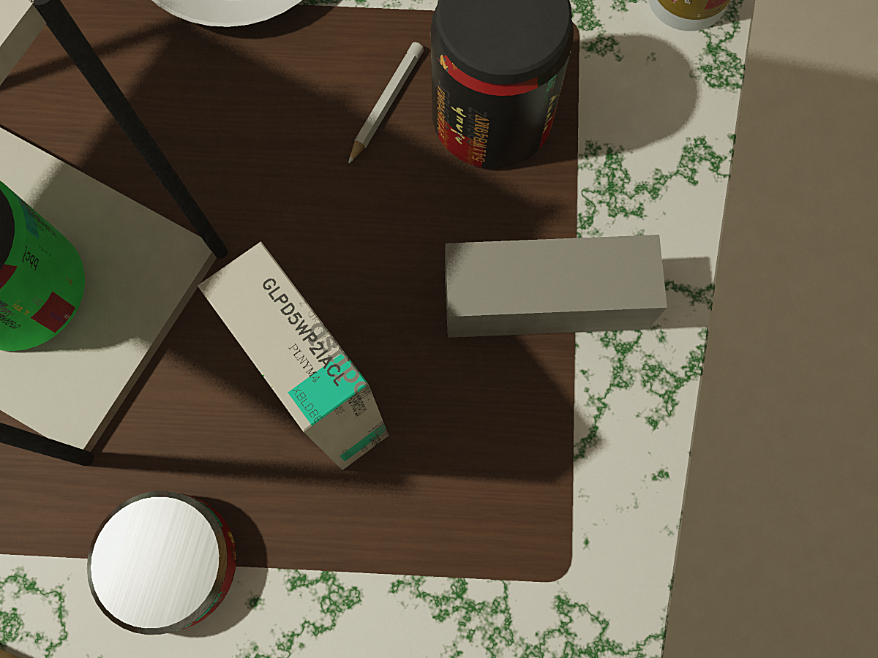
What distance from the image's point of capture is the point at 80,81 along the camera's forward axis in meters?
0.68

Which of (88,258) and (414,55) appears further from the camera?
(414,55)

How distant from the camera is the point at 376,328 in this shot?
63.4 centimetres

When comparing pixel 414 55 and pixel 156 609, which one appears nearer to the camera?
pixel 156 609

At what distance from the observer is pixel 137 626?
21.76 inches

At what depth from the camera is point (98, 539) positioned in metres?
0.56

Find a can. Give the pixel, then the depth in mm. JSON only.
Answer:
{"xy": [161, 562], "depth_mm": 562}

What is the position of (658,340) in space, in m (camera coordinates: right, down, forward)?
(0.149, 0.008, 0.632)

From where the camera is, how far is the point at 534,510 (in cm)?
60.4

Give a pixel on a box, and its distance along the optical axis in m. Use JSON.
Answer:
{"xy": [296, 355], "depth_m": 0.444}

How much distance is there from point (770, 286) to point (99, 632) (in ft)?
3.83

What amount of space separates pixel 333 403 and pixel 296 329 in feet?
0.13

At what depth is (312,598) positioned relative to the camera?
0.59 metres

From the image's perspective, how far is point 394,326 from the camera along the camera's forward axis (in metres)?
0.63

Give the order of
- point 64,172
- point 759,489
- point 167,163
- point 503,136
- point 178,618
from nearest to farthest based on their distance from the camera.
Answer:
point 167,163
point 178,618
point 503,136
point 64,172
point 759,489

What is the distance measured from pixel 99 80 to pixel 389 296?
0.27 metres

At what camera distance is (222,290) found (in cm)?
45.2

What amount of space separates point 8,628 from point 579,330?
413mm

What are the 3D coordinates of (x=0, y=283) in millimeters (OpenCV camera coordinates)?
(-247, -26, 525)
